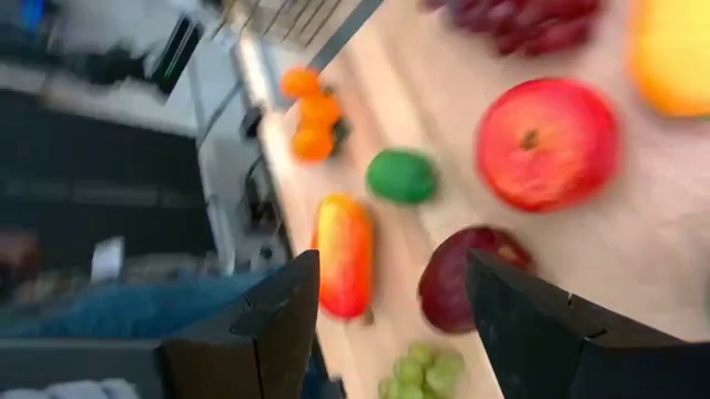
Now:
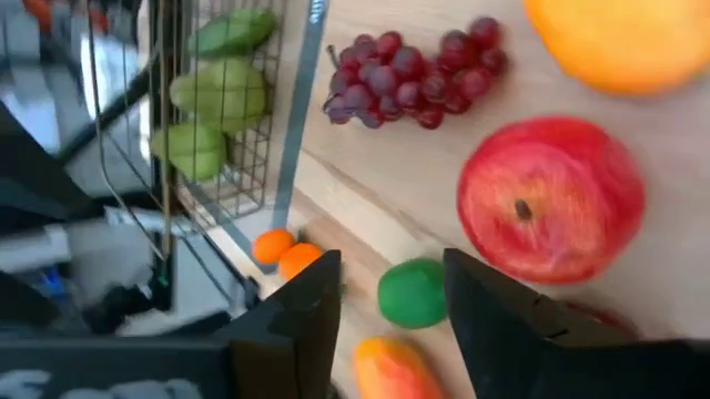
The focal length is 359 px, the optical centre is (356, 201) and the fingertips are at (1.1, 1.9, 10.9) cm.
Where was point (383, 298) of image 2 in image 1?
[372, 171]
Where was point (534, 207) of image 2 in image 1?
[539, 142]
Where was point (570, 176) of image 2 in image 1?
[577, 134]
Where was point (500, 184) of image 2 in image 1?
[526, 115]
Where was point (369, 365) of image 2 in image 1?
[331, 211]
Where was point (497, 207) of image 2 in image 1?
[512, 130]
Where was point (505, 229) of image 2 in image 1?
[507, 149]
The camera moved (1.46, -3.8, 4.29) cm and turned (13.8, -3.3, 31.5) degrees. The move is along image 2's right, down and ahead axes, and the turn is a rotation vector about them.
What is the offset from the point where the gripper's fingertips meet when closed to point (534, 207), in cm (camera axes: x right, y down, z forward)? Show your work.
Match in image 1: (539, 142)
Lens distortion: small
Without the rotation = (539, 142) rotated by (-13.8, 3.3, -31.5) degrees = (522, 133)
Disparity in y = 133 - 207 = -74 px
Pixels from centre = 133 - 201 = -68 px
Depth = (focal length * move down - pixels from centre * move ahead) / disparity = (359 * (-3.8) - (-68) * 4.29) / (-74) = (-1364.2 - (-291.72)) / (-74) = -1072.48 / (-74) = 14.5 cm
Right of the camera = (x - centre x) * depth / focal length = (534 - 356) * 14.5 / 359 = 7.2 cm
Down from the camera = (y - centre y) * depth / focal length = (207 - 201) * 14.5 / 359 = 0.2 cm
From the fingertips = (right, down, depth) - fingertips = (7.2, 0.2, 14.5) - (1.1, 1.9, 10.9) = (6.1, -1.7, 3.6) cm
Between the fingers? no
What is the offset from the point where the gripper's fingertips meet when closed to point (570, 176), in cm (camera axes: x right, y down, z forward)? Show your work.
Match in image 1: (577, 134)
Lens distortion: small
Without the rotation = (577, 134) rotated by (-13.8, 3.3, -31.5) degrees = (548, 108)
Disparity in y = 108 - 176 = -68 px
Pixels from centre = 108 - 201 = -93 px
Depth = (focal length * move down - pixels from centre * move ahead) / disparity = (359 * (-3.8) - (-93) * 4.29) / (-68) = (-1364.2 - (-398.97)) / (-68) = -965.23 / (-68) = 14.2 cm
Right of the camera = (x - centre x) * depth / focal length = (570 - 356) * 14.2 / 359 = 8.5 cm
Down from the camera = (y - centre y) * depth / focal length = (176 - 201) * 14.2 / 359 = -1.0 cm
From the fingertips = (right, down, depth) - fingertips = (8.5, -1.0, 14.2) - (1.1, 1.9, 10.9) = (7.4, -2.9, 3.3) cm
Between the fingers? no
